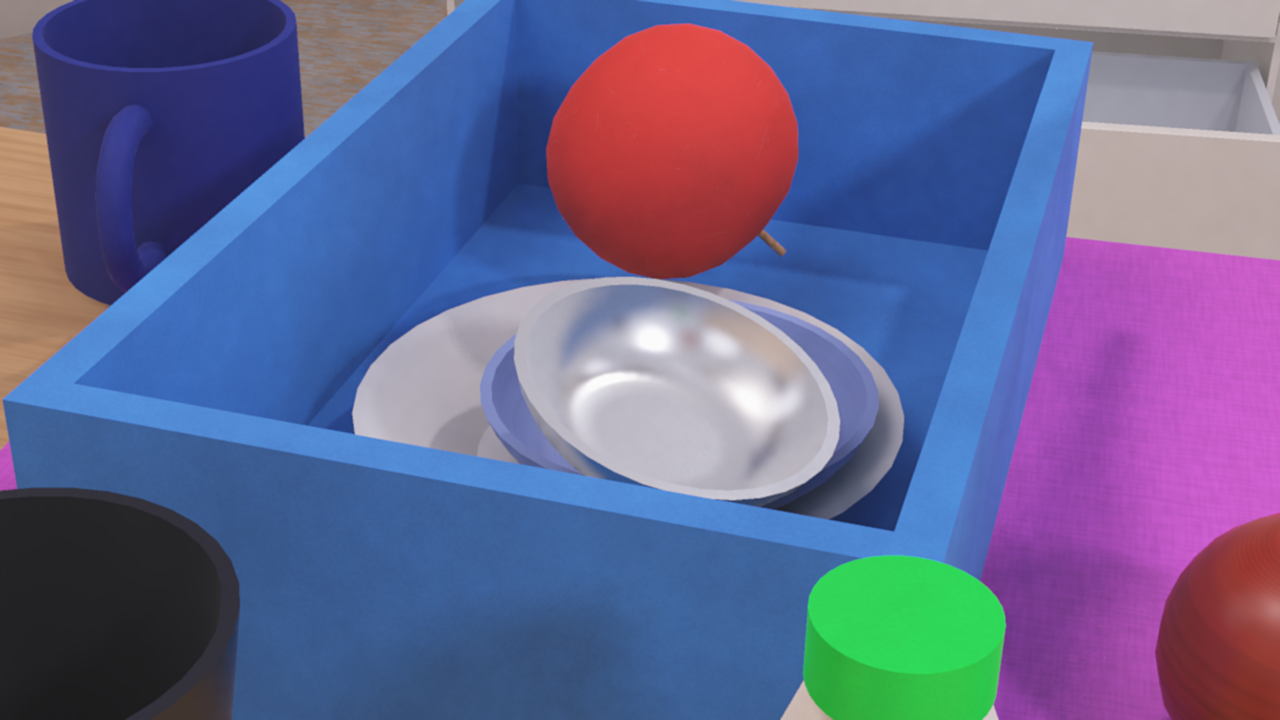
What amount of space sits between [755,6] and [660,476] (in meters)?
0.232

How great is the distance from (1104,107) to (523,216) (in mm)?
1153

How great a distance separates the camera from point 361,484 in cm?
39.8

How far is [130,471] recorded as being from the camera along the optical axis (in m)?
0.415

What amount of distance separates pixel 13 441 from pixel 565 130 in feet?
0.658

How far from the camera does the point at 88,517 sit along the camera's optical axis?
1.195ft

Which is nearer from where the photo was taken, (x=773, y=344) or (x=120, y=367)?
(x=120, y=367)

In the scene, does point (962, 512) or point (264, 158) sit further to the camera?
point (264, 158)

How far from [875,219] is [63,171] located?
0.859ft

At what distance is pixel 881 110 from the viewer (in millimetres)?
638

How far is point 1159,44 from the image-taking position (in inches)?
74.53

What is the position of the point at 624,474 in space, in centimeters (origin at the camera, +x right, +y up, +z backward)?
(-0.3, -2.5, -43.1)

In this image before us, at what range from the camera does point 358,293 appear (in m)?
0.566

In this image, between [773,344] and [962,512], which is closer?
[962,512]

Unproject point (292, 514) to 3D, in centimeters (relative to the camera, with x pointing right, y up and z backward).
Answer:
(-7.2, -3.2, -40.7)

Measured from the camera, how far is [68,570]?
14.52 inches

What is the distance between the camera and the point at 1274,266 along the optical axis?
0.651 m
